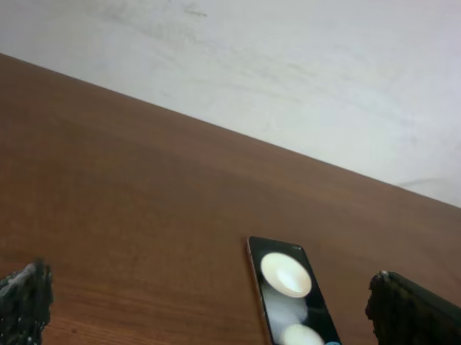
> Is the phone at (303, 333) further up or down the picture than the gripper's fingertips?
Down.
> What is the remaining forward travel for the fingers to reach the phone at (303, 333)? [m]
About 0.134 m.
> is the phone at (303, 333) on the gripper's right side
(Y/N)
Y.
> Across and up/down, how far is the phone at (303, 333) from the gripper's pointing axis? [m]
Right: 0.076 m / down: 0.192 m.
